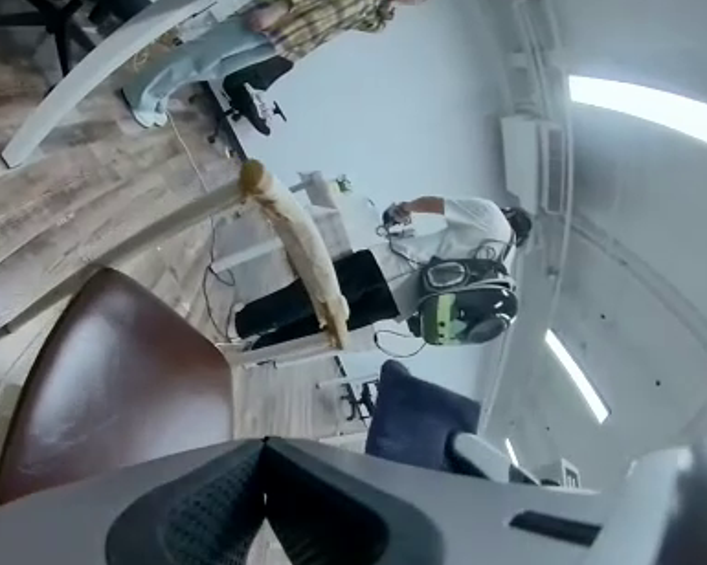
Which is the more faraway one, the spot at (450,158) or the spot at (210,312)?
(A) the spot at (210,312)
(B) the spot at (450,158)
(B)
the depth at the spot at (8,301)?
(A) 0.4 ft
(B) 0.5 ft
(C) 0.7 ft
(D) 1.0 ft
(D)
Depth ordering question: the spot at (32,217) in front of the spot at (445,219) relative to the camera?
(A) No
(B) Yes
(B)
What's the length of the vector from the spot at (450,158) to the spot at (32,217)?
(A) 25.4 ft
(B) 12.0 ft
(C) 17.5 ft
(B)
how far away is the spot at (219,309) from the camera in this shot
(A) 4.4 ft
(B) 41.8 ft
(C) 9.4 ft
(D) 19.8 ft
(A)
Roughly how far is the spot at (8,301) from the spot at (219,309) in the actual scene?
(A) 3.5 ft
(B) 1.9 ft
(A)
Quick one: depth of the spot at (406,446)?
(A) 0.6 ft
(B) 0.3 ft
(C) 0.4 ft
(A)
